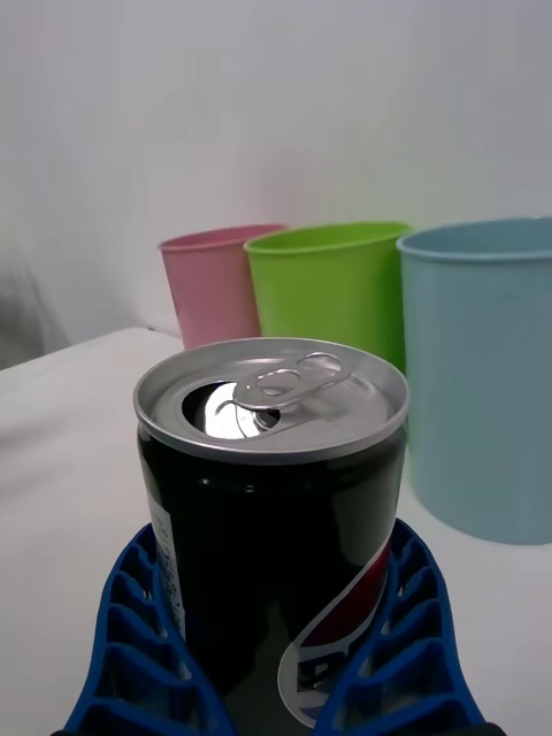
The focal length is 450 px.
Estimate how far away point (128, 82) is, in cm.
72.6
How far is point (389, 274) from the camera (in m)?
0.389
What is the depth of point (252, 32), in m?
0.529
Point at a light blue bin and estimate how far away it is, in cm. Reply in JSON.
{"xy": [477, 320], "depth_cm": 28.8}
